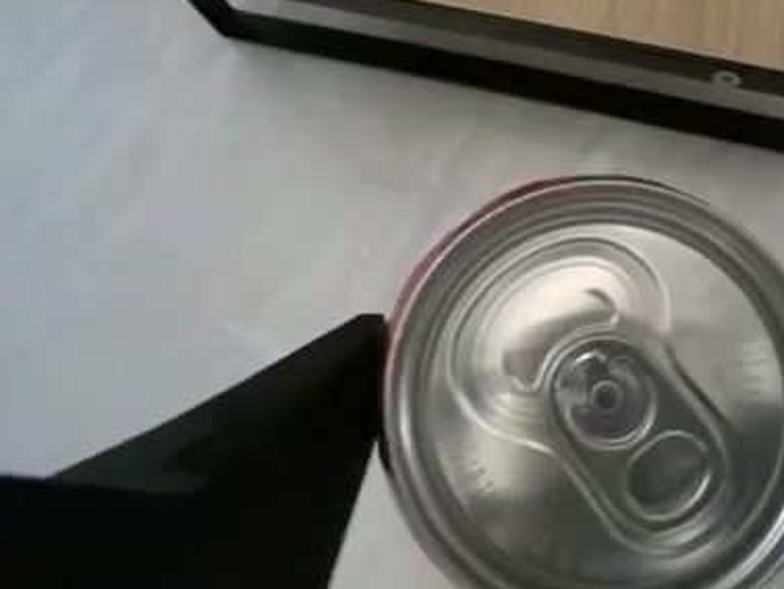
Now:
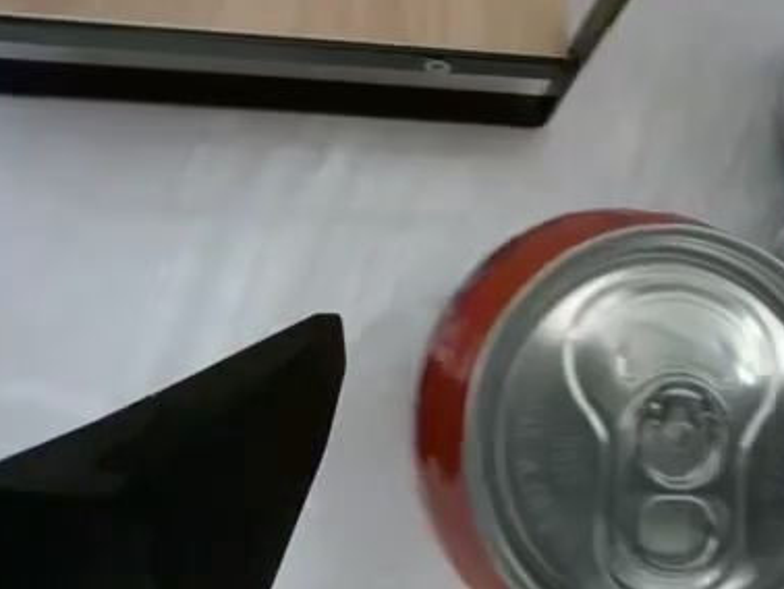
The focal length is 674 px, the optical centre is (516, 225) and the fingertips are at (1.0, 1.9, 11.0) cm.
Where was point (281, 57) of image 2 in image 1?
[580, 51]
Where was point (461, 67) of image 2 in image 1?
[750, 82]
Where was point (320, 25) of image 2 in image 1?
[624, 27]
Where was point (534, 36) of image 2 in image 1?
out of view
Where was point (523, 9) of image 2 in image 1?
out of view
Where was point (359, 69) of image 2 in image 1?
[649, 73]
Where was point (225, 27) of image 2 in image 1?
[539, 19]
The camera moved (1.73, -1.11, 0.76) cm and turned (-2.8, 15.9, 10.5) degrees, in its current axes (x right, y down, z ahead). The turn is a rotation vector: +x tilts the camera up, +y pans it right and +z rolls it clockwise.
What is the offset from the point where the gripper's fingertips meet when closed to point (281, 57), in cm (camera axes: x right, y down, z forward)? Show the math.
Same point in image 1: (580, 51)
Lens distortion: small
With the camera's turn undone = (580, 51) rotated by (2.8, -15.9, -10.5) degrees = (355, 20)
Shift in x = 355 - 281 = 74 px
Pixels from centre = 355 - 516 = -161 px
Depth = (focal length · move right - pixels from centre · move ahead) / shift = (674 · 1.73 - (-161) · 0.76) / 74 = (1166.02 - (-122.36)) / 74 = 1288.38 / 74 = 17.4 cm
Right of the camera = (x - centre x) · depth / focal length = (281 - 516) · 17.4 / 674 = -6.1 cm
Down from the camera = (y - centre y) · depth / focal length = (57 - 225) · 17.4 / 674 = -4.3 cm
From the fingertips = (right, down, depth) - fingertips = (-6.1, -4.3, 17.4) - (1.0, 1.9, 11.0) = (-7.1, -6.2, 6.4) cm
Between the fingers? no
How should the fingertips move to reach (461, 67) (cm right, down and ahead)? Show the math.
Same point in image 1: (750, 82)
Lens distortion: small
With the camera's turn undone = (750, 82) rotated by (2.8, -15.9, -10.5) degrees = (526, 33)
Shift in x = 526 - 461 = 65 px
Pixels from centre = 526 - 516 = 10 px
Depth = (focal length · move right - pixels from centre · move ahead) / shift = (674 · 1.73 - 10 · 0.76) / 65 = (1166.02 - 7.6) / 65 = 1158.42 / 65 = 17.8 cm
Right of the camera = (x - centre x) · depth / focal length = (461 - 516) · 17.8 / 674 = -1.5 cm
Down from the camera = (y - centre y) · depth / focal length = (67 - 225) · 17.8 / 674 = -4.2 cm
From the fingertips = (right, down, depth) - fingertips = (-1.5, -4.2, 17.8) - (1.0, 1.9, 11.0) = (-2.5, -6.1, 6.8) cm
Between the fingers? no
